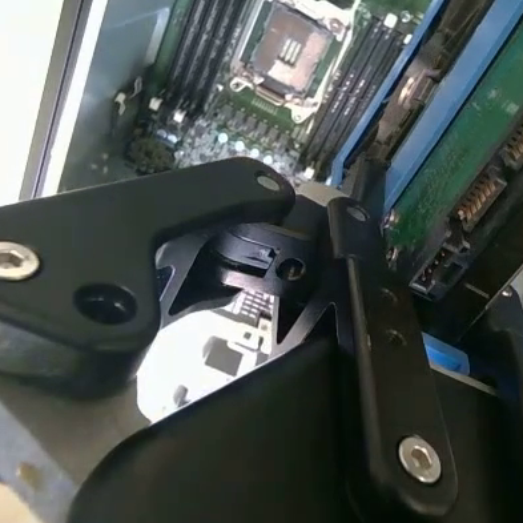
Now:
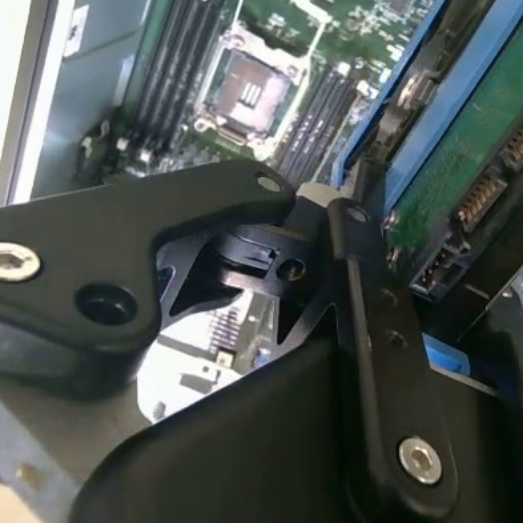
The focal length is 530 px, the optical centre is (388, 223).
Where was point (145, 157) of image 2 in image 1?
[178, 118]
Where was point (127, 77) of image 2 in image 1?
[161, 32]
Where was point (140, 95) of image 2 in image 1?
[174, 51]
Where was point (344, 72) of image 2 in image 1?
[390, 25]
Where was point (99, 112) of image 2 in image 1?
[132, 68]
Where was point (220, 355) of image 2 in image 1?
[262, 321]
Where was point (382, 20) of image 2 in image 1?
out of view
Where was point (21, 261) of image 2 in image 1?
on the gripper
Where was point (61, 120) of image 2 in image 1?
[102, 64]
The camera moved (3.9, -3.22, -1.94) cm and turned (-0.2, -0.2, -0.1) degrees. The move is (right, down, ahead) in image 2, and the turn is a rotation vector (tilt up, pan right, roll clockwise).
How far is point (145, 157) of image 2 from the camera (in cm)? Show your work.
Same point in image 1: (178, 118)
Lens distortion: small
With the camera's turn undone = (178, 118) rotated by (0.2, 0.2, 0.1) degrees = (180, 116)
Shift in y = 116 - 157 = -41 px
Pixels from centre = 116 - 223 = -107 px
Depth = (focal length * move down - pixels from centre * move ahead) / shift = (530 * (-3.22) - (-107) * (-1.94)) / (-41) = (-1706.6 - 207.58) / (-41) = -1914.18 / (-41) = 46.7 cm
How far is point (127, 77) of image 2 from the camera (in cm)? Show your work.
Same point in image 1: (161, 32)
Lens distortion: small
With the camera's turn undone = (161, 32) rotated by (0.2, 0.2, 0.1) degrees = (163, 30)
Shift in y = 30 - 77 = -47 px
Pixels from centre = 30 - 223 = -193 px
Depth = (focal length * move down - pixels from centre * move ahead) / shift = (530 * (-3.22) - (-193) * (-1.94)) / (-47) = (-1706.6 - 374.42) / (-47) = -2081.02 / (-47) = 44.3 cm
